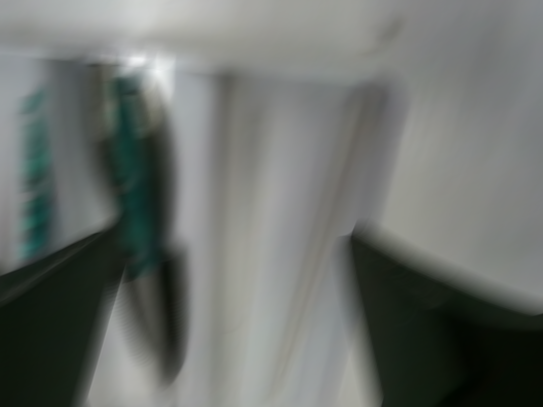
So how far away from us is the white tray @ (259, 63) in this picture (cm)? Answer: 18.9
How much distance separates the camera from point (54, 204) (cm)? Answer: 22.3
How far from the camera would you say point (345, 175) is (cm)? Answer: 23.1
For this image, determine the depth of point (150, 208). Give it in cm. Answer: 22.8
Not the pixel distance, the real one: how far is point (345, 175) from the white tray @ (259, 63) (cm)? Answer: 8.1
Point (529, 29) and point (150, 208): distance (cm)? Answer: 21.7
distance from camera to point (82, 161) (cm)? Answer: 22.1
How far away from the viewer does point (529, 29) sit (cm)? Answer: 20.2
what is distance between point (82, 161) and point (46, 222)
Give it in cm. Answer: 4.4
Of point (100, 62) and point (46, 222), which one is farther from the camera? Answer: point (46, 222)
